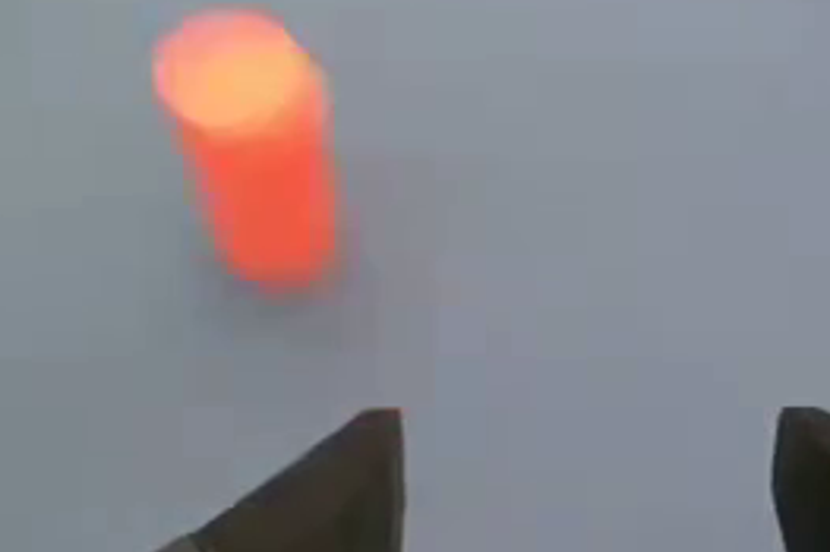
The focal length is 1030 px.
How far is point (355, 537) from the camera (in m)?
0.08
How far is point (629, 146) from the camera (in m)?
0.26
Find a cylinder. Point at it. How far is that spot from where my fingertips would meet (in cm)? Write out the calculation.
Where the fingertips would meet: pixel (592, 451), depth ≈ 10.9 cm
Cylinder: pixel (238, 74), depth ≈ 18.4 cm
Ahead = object depth − fingertip depth = 18.4 − 10.9 = 7.5 cm
Right of the fingertips ≈ -5.7 cm
Down from the fingertips ≈ -5.5 cm
Total distance = √(ahead² + right² + down²) = √(7.5² + (-5.7)² + (-5.5)²) = 10.9 cm
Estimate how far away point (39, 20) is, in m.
0.27
